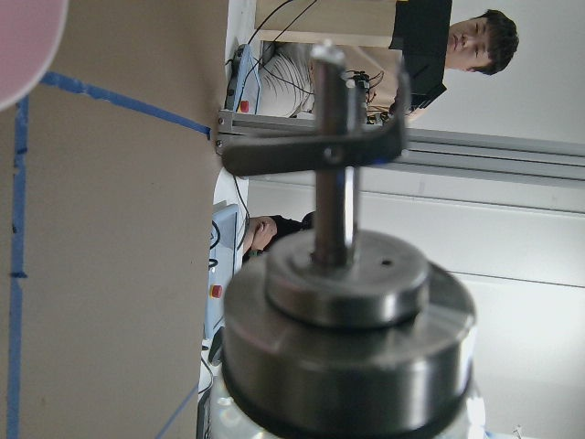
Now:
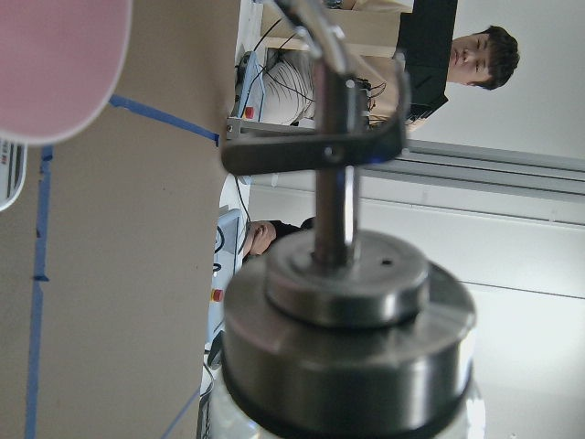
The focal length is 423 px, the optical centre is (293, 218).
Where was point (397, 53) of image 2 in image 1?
[393, 43]
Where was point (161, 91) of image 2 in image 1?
[146, 83]
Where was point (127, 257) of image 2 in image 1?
[114, 253]
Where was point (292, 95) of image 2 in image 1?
[289, 88]
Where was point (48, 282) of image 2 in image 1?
[28, 279]
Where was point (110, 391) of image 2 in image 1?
[100, 390]
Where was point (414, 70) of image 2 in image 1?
[411, 61]
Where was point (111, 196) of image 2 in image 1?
[95, 190]
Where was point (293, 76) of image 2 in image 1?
[290, 69]
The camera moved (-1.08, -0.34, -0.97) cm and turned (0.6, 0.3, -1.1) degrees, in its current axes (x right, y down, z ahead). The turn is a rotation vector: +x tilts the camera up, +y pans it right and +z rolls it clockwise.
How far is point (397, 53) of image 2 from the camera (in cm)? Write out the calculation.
In image 1: (393, 43)
Lens distortion: small
Without the rotation = (393, 43) rotated by (-0.6, -0.3, 1.1) degrees = (394, 50)
Shift in x = 394 - 397 = -3 px, too small to triangulate
Depth ≈ 120.4 cm
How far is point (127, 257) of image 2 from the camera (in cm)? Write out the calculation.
In image 1: (114, 253)
Lens distortion: small
Without the rotation = (114, 253) rotated by (-0.6, -0.3, 1.1) degrees = (111, 254)
Shift in x = 111 - 127 = -16 px
Pixels from centre = 111 - 293 = -182 px
Depth = (focal length · move right - pixels from centre · move ahead) / shift = (423 · (-1.08) - (-182) · (-0.97)) / (-16) = (-456.84 - 176.54) / (-16) = -633.38 / (-16) = 39.6 cm
